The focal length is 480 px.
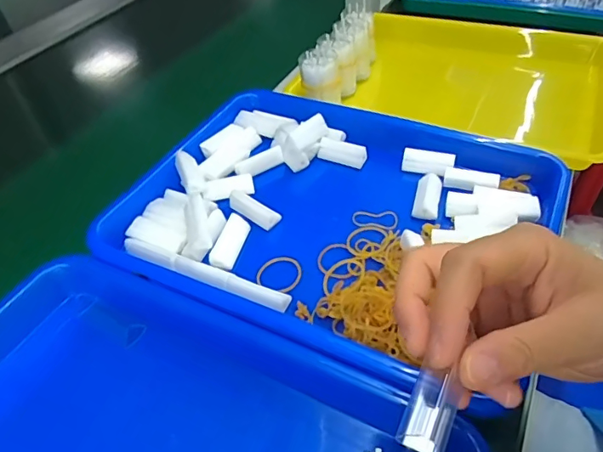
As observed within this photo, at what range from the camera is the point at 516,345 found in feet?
0.61

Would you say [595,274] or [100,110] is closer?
[595,274]

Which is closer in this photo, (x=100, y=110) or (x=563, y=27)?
(x=563, y=27)

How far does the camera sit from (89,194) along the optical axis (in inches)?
51.77

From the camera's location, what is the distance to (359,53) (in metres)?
0.53

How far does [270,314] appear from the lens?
31.1 centimetres

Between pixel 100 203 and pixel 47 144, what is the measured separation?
196 millimetres

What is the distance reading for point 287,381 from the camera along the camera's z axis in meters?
0.30

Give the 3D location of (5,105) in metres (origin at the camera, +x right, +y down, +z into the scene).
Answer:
(-0.709, -0.289, 1.180)

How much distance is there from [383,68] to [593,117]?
27.9cm

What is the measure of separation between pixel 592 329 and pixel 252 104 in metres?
0.39

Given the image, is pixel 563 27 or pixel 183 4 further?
pixel 183 4

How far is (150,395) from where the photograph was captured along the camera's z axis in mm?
324

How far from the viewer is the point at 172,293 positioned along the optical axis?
1.090ft

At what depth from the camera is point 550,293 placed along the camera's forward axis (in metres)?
0.20

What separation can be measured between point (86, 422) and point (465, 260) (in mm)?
267

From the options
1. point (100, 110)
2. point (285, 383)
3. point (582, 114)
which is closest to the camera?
point (285, 383)

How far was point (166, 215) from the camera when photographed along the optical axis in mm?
396

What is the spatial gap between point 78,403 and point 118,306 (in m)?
0.07

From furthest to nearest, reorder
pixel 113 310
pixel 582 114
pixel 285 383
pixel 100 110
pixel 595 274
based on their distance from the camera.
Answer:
1. pixel 100 110
2. pixel 582 114
3. pixel 113 310
4. pixel 285 383
5. pixel 595 274

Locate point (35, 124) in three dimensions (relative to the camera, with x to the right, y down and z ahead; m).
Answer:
(-0.670, -0.256, 1.235)

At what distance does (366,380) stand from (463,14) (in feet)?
1.96

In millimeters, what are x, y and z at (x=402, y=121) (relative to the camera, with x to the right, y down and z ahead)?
(94, -97, 438)
